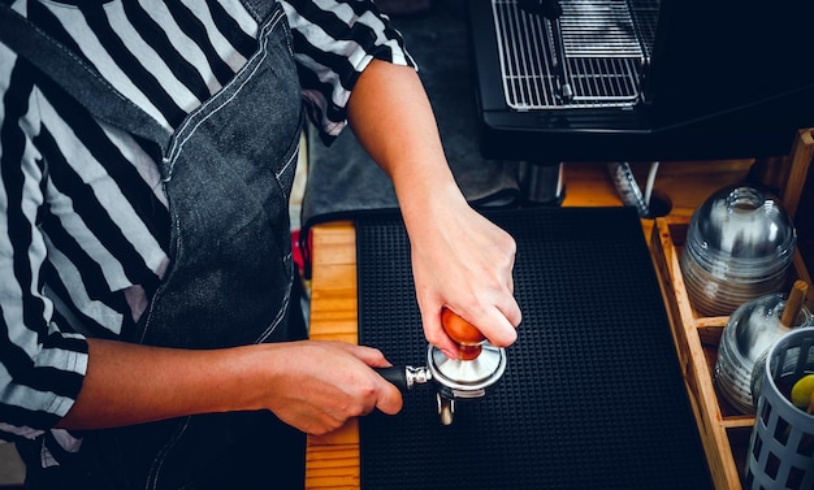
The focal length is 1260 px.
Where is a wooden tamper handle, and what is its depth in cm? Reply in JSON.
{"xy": [462, 334], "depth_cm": 107.4}
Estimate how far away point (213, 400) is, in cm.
109.9
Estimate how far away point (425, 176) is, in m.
1.170
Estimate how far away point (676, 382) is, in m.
1.222
